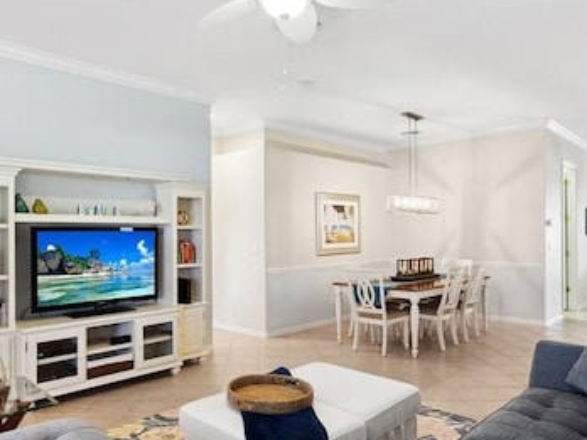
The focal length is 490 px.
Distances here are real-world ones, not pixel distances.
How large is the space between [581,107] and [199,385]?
5242 mm

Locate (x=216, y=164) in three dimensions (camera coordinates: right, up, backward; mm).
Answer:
(-1066, 753, -6580)

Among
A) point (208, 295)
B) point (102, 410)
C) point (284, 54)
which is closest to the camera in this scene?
point (102, 410)

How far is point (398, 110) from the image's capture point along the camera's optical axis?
590 cm

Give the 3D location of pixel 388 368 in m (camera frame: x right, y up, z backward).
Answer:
(0.86, -1.37, -4.58)

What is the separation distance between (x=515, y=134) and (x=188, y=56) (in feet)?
16.0

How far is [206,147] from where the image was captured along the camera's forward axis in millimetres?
5066

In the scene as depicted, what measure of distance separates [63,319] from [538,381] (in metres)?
3.25

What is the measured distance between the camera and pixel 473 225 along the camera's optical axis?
7395 mm

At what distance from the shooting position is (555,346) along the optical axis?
8.85ft

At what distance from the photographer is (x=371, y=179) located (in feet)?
25.8

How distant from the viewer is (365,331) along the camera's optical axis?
635 centimetres

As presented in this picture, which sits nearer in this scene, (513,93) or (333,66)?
(333,66)

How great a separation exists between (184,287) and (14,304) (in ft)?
5.45

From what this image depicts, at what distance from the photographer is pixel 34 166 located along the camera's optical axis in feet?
11.4

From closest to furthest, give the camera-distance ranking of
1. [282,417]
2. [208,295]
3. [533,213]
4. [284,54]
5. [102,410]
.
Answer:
[282,417], [102,410], [284,54], [208,295], [533,213]

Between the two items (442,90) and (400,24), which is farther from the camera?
(442,90)

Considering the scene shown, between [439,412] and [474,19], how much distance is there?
106 inches

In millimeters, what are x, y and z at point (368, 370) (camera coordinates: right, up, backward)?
(664, -1373, -4516)

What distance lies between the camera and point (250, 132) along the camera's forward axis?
6307 millimetres

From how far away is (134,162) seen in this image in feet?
14.5

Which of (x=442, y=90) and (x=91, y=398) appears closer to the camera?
(x=91, y=398)

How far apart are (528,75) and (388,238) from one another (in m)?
3.88
